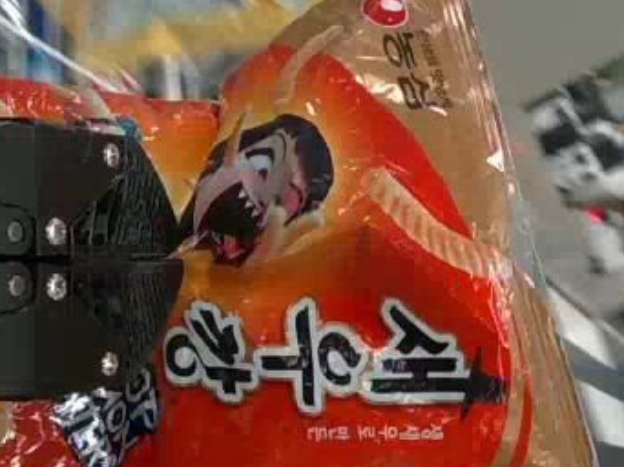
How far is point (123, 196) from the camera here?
16.0 cm

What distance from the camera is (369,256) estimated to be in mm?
161

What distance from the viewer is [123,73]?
51.7 cm

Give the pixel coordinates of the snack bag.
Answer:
(415, 225)

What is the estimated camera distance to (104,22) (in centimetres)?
50.6

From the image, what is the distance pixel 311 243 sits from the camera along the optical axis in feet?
0.548

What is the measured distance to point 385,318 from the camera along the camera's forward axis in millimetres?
160
